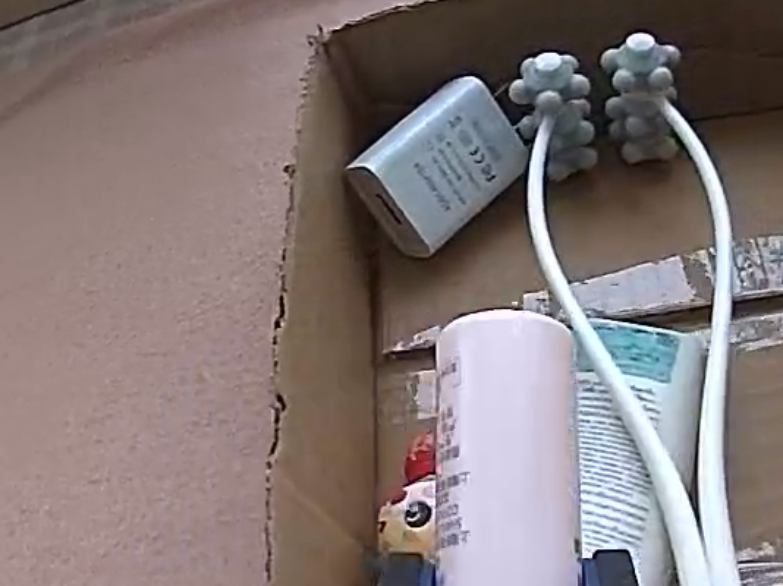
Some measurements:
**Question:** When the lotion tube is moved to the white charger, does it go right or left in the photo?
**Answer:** left

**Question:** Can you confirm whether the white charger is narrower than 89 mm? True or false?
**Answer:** true

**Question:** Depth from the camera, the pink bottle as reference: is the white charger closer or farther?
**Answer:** farther

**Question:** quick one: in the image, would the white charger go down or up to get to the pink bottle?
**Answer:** down

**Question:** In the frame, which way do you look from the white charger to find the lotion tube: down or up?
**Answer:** down

